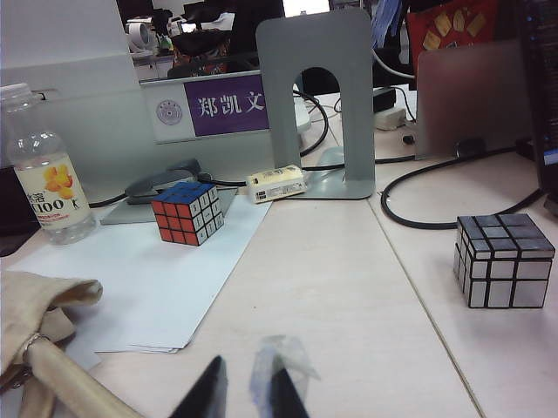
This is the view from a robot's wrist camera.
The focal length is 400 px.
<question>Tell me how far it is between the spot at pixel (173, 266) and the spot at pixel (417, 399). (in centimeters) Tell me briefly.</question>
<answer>Roughly 28.5 centimetres.</answer>
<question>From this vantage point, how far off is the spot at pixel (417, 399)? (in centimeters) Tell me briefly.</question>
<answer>I'd estimate 26.2 centimetres.</answer>
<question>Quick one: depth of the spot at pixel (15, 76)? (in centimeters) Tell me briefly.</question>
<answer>About 71.8 centimetres from the camera.</answer>
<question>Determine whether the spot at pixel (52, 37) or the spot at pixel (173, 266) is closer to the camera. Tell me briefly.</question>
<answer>That would be the spot at pixel (173, 266).</answer>
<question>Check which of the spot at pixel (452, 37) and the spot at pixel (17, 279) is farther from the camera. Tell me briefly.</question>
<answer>The more distant is the spot at pixel (452, 37).</answer>
